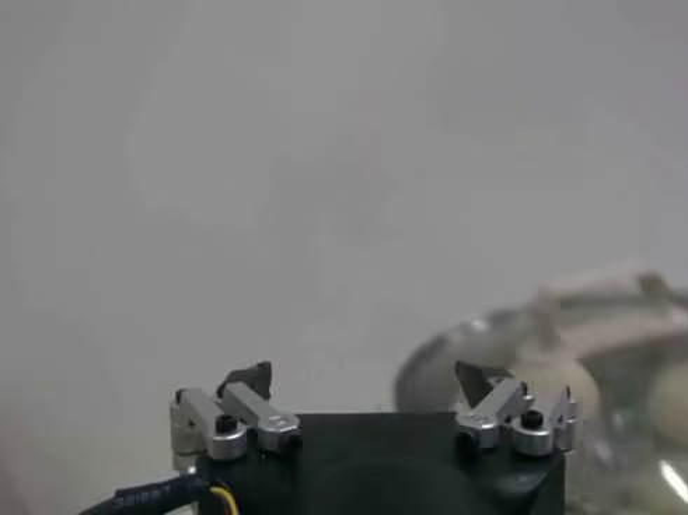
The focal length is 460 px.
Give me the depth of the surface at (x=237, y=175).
Its depth is about 560 millimeters.
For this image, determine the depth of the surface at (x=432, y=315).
It's about 609 millimeters away.
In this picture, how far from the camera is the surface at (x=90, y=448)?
Approximately 586 millimeters.
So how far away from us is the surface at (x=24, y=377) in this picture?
About 566 millimeters.
